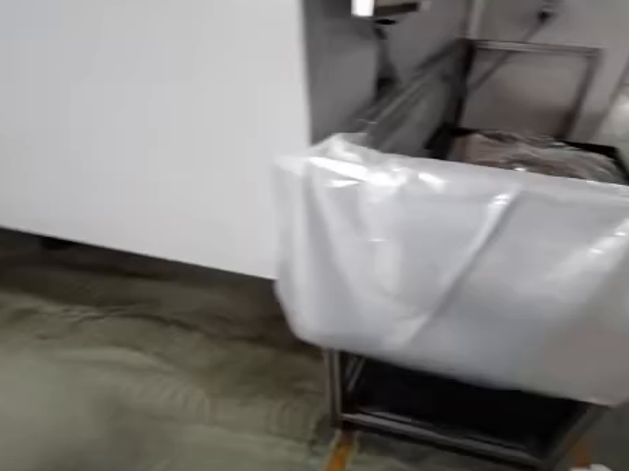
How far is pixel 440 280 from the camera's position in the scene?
0.671 metres

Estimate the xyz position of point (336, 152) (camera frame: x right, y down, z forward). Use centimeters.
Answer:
(3.5, -15.7, 60.5)

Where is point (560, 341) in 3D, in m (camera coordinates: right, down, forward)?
(0.413, 0.236, 0.689)

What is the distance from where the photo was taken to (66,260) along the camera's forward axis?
7.510 ft

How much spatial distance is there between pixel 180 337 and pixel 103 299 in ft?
1.731

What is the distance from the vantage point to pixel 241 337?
1.763m

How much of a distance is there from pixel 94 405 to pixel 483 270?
137.7 centimetres

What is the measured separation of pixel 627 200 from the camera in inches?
19.30

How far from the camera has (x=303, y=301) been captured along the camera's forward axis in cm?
86.8

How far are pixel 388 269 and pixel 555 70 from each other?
5.461 ft

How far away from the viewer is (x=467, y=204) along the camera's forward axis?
56.4 cm

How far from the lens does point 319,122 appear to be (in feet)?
2.296

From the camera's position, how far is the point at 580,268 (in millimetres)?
571

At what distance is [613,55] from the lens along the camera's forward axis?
4.824 feet

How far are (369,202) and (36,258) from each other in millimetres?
2101

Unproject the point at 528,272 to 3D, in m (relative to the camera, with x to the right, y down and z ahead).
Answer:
(0.321, 0.076, 0.608)
